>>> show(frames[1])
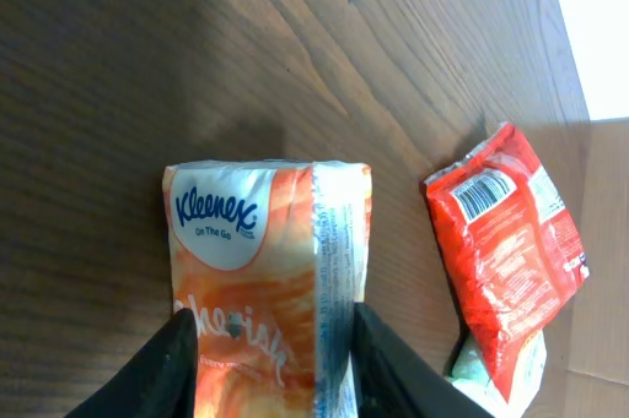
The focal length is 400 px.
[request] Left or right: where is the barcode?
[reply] right
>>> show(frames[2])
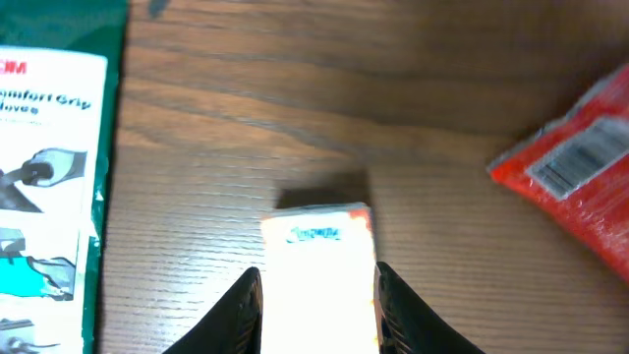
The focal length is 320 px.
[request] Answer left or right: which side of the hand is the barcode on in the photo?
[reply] right
